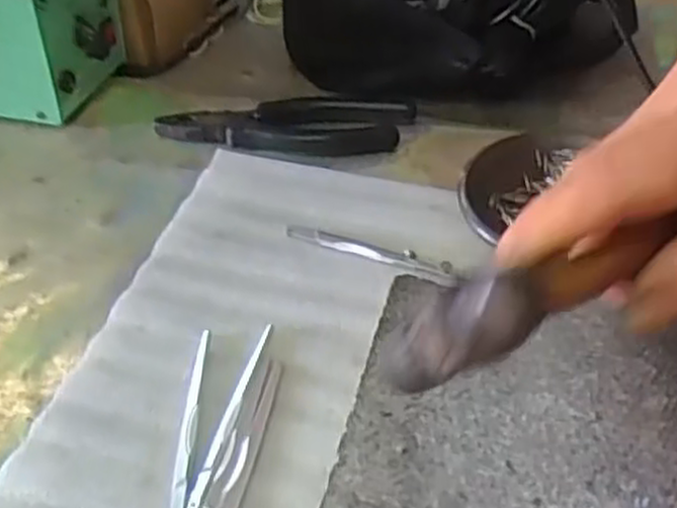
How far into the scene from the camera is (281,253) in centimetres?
44.8

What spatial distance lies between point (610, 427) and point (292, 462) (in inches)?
5.50

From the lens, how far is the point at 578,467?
28.6cm

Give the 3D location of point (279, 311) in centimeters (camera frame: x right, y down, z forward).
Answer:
(-3.1, 3.0, 42.0)

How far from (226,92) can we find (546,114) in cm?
23.4

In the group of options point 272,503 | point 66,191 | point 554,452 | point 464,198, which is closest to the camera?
point 554,452

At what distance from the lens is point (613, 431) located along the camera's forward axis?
11.61 inches

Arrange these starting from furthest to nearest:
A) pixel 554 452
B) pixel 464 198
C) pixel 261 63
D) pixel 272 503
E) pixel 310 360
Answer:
pixel 261 63, pixel 464 198, pixel 310 360, pixel 272 503, pixel 554 452

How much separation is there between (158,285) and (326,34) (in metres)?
0.233

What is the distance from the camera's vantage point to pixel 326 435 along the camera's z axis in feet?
1.190

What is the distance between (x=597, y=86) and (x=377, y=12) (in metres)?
0.163

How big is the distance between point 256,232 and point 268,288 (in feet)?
0.150

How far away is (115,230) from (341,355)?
0.558 feet

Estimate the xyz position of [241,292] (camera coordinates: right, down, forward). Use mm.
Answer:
(-52, 21, 429)

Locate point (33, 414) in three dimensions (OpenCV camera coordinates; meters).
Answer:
(-0.148, 0.078, 0.390)

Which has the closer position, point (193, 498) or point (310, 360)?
point (193, 498)

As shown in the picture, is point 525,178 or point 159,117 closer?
point 525,178

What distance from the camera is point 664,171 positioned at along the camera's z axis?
0.604ft

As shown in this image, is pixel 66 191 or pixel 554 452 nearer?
pixel 554 452

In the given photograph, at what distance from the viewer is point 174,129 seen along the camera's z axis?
0.528 meters

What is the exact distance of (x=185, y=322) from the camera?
0.418 metres

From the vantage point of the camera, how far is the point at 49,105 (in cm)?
54.7

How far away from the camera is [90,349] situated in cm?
40.9
